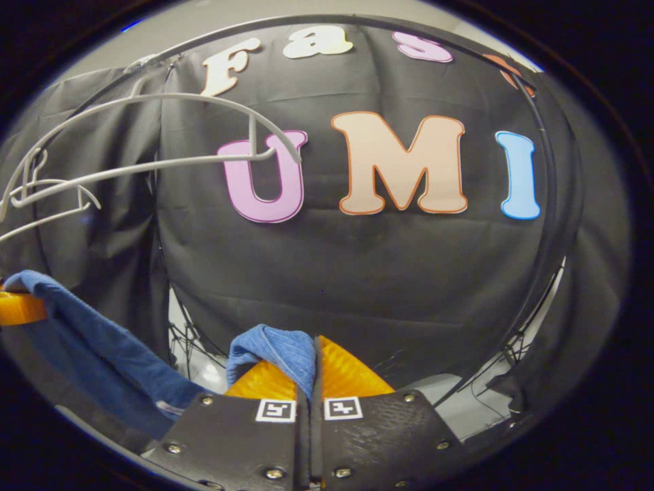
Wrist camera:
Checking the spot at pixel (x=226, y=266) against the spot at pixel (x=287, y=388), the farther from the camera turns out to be the spot at pixel (x=226, y=266).
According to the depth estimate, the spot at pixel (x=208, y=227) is 67.1 cm from the camera.
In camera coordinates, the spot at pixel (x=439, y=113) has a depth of 41.2 cm.
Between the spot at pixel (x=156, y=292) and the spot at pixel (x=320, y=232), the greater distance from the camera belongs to the spot at pixel (x=156, y=292).
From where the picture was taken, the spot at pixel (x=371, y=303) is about 64.6 cm away.
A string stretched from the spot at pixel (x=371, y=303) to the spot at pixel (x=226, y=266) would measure 50.9 cm.
